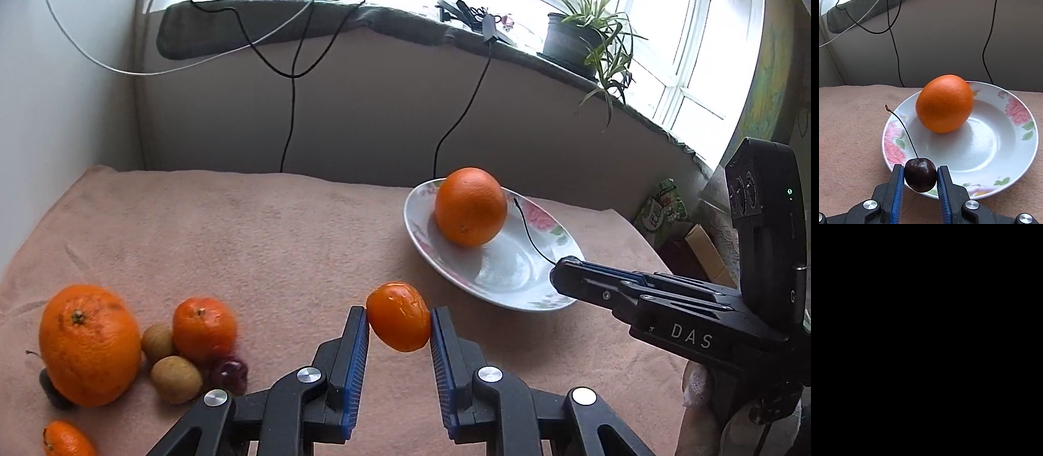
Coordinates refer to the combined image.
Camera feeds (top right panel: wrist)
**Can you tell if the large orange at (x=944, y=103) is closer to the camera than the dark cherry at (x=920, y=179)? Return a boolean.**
false

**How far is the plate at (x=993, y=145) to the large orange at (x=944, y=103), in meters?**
0.076 meters

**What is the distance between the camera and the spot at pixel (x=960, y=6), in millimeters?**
332 millimeters

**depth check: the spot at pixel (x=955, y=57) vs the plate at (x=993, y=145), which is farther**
the spot at pixel (x=955, y=57)

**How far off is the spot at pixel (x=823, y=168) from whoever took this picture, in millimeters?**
219 millimeters

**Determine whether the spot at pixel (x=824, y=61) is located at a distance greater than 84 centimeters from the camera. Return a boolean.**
false

